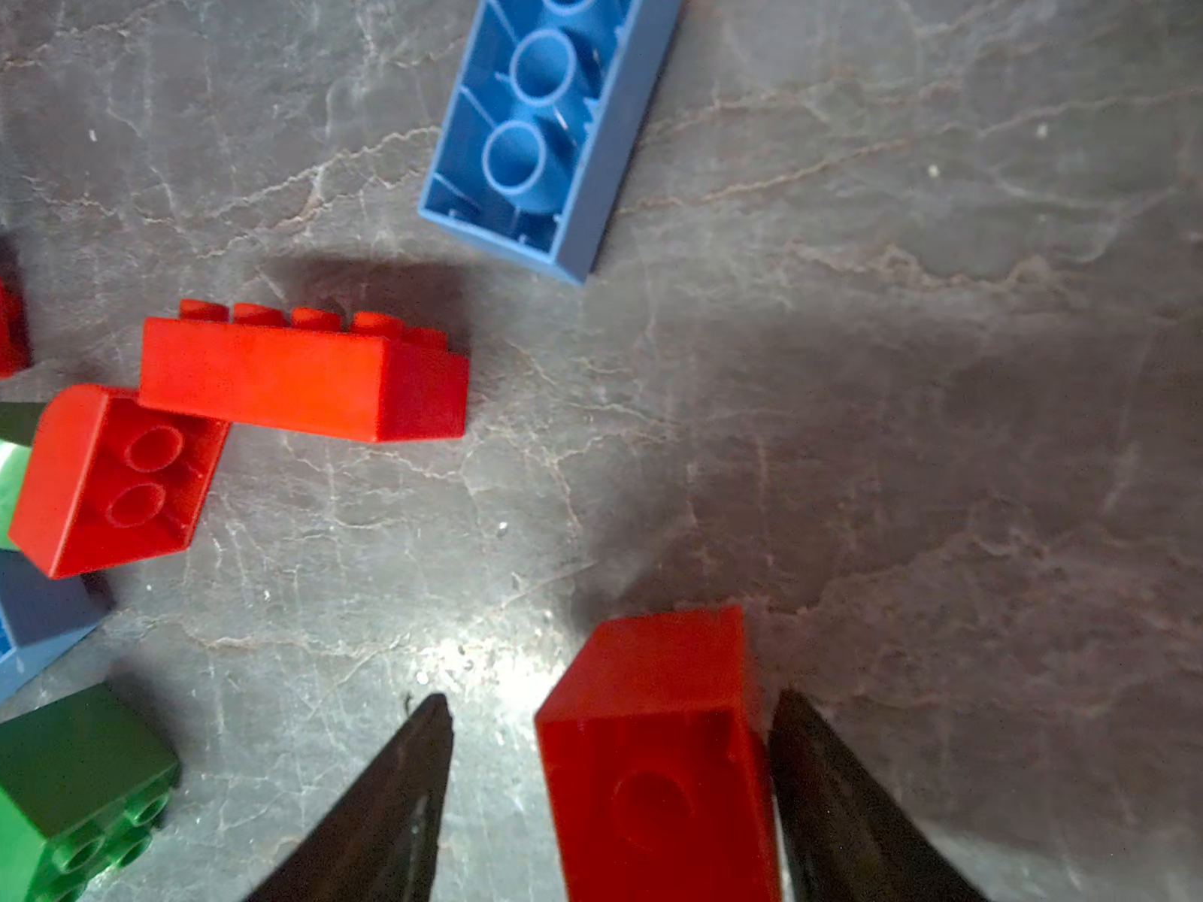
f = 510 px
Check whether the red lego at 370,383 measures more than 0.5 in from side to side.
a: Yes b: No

a

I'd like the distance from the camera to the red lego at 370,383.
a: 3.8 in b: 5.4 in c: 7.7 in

a

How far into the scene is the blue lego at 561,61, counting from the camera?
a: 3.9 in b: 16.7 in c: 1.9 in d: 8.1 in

a

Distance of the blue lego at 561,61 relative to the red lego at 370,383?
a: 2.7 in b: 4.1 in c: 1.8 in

a

